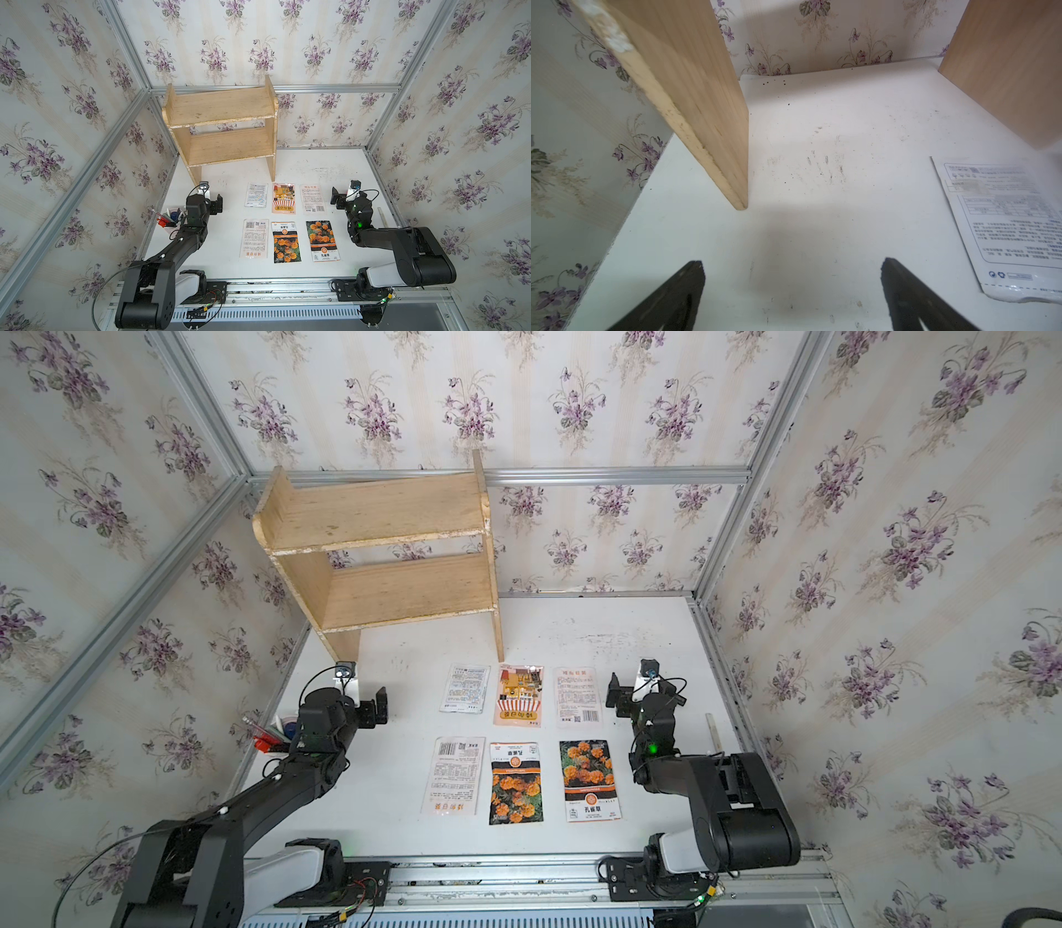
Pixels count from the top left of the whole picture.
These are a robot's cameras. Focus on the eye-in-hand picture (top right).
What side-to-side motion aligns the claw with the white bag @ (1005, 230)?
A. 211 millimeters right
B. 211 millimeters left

A. 211 millimeters right

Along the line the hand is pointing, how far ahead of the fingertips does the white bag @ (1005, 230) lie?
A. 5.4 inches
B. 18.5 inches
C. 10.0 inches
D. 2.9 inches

D. 2.9 inches

